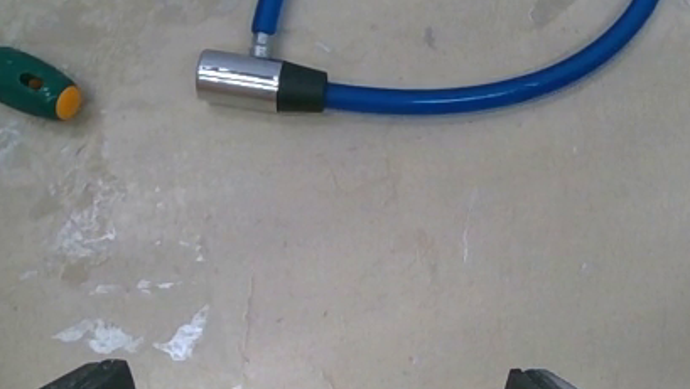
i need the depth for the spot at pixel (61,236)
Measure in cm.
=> Its depth is about 35.4 centimetres.
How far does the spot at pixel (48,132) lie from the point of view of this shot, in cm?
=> Roughly 36.7 centimetres from the viewpoint.
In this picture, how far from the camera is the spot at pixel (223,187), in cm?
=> 35.8 centimetres.
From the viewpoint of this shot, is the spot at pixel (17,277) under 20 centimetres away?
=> No
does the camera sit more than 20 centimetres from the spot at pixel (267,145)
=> Yes
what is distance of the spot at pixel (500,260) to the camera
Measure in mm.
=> The spot at pixel (500,260) sits about 346 millimetres away.
